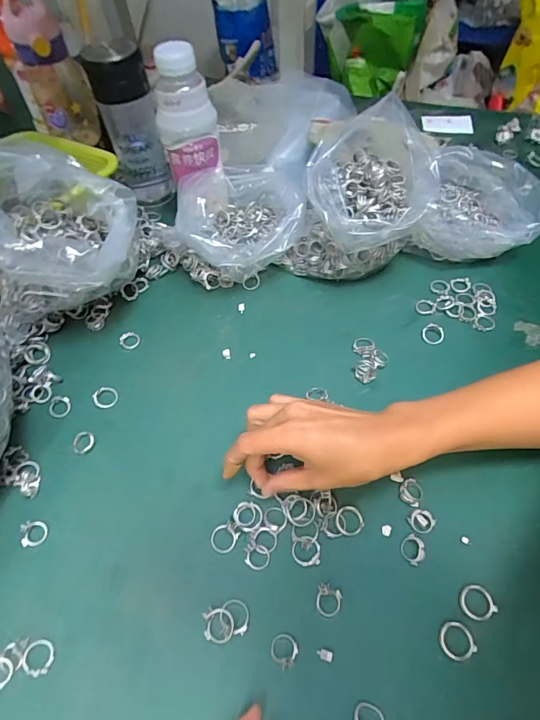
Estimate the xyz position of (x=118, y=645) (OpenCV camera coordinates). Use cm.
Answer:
(-10.7, 20.1, 29.9)

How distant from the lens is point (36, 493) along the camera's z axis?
366 mm

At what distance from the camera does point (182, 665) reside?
29.1 centimetres

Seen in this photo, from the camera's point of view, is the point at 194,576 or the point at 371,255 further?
the point at 371,255

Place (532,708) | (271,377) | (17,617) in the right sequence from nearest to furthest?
(532,708), (17,617), (271,377)

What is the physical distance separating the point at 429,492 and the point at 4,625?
0.336 m

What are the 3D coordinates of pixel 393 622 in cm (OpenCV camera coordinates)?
(8.7, 18.5, 29.9)

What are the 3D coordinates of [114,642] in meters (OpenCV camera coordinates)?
(-0.110, 0.200, 0.300)

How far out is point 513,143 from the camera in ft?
2.119

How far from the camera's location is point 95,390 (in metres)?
0.425

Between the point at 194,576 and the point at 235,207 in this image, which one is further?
the point at 235,207

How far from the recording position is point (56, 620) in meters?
0.311

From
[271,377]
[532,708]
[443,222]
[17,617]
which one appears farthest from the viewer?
[443,222]

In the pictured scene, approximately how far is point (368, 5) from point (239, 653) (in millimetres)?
1756

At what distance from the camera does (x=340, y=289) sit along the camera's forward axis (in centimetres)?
49.0

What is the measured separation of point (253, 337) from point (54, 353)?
21.2 centimetres

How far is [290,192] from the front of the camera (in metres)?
0.488

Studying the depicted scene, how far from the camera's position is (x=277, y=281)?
0.504 m

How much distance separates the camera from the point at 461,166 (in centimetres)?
48.5

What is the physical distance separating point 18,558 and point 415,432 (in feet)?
1.055

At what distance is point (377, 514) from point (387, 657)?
9.5 centimetres

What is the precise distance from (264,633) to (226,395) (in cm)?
20.2

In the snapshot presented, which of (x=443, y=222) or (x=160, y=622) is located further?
(x=443, y=222)
